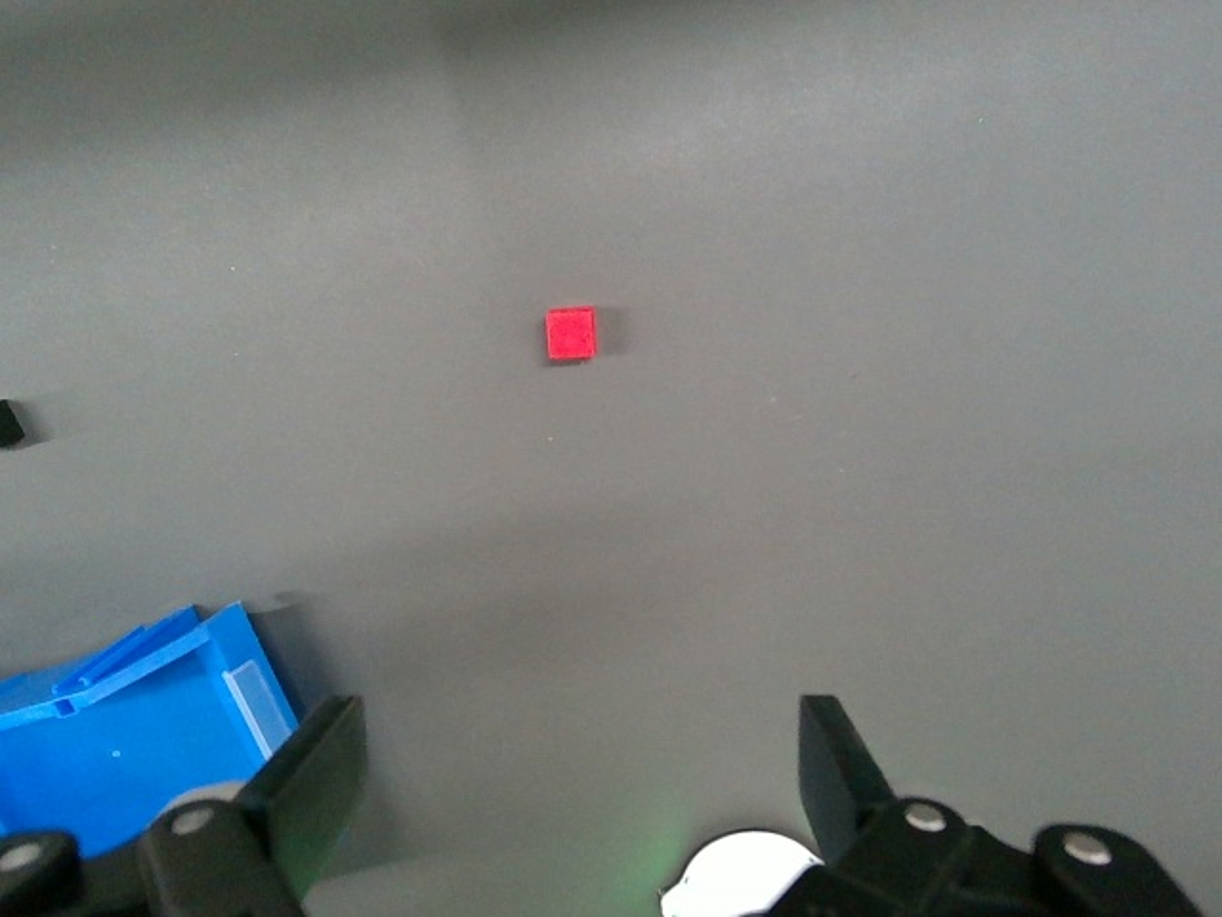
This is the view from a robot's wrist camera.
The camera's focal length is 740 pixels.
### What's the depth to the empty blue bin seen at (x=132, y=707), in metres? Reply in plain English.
The camera sees the empty blue bin seen at (x=132, y=707) at a depth of 0.703m.

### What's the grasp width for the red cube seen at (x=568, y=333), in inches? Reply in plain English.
To grasp the red cube seen at (x=568, y=333), the gripper must open about 1.6in.

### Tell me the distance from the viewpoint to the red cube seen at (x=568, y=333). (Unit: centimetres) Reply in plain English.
The red cube seen at (x=568, y=333) sits 57.8cm from the camera.

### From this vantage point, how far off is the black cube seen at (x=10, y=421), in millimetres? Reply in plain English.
From the lens, the black cube seen at (x=10, y=421) is about 635mm away.

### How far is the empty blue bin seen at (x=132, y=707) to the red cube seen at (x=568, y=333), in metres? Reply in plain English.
The distance separating the empty blue bin seen at (x=132, y=707) and the red cube seen at (x=568, y=333) is roughly 0.558m.

